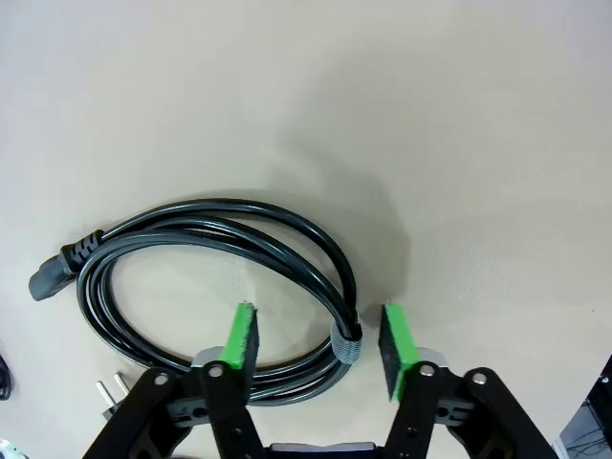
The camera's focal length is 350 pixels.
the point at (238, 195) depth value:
14.4 cm
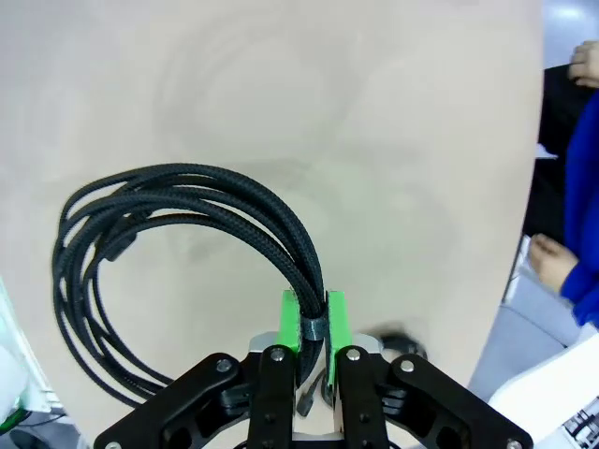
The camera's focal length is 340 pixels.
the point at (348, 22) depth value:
23.6 cm
